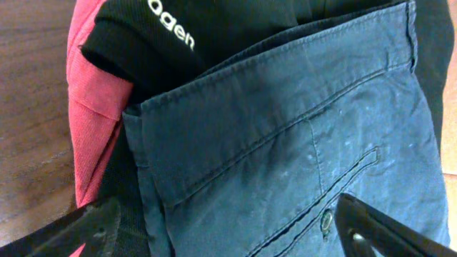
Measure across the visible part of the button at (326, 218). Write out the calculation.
True size: about 1.6 cm
Endpoints: (322, 232), (330, 210)
Apparent size = sqrt((330 - 322)^2 + (232 - 210)^2) = 23 px
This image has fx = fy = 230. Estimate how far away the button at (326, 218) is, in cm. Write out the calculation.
Depth = focal length * true size / apparent size = 230 * 1.6 / 23 = 16.0 cm
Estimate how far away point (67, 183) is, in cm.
10.6
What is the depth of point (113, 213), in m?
0.091
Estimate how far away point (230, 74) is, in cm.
10.9
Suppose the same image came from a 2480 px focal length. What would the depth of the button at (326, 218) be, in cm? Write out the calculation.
Depth = focal length * true size / apparent size = 2480 * 1.6 / 23 = 172.5 cm
